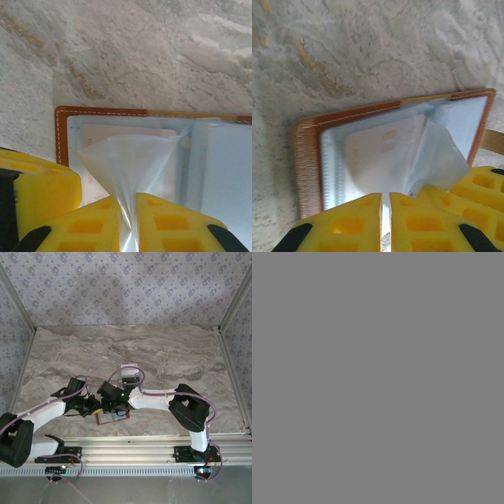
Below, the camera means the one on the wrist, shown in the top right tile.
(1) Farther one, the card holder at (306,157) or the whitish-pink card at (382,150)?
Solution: The whitish-pink card.
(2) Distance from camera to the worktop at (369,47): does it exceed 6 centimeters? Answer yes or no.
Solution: Yes.
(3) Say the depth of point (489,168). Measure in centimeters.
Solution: 11.6 centimeters.
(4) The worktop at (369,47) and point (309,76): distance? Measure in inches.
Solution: 1.2 inches.
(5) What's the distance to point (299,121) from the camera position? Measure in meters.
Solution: 0.083 meters.
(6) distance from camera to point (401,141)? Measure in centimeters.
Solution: 12.3 centimeters.
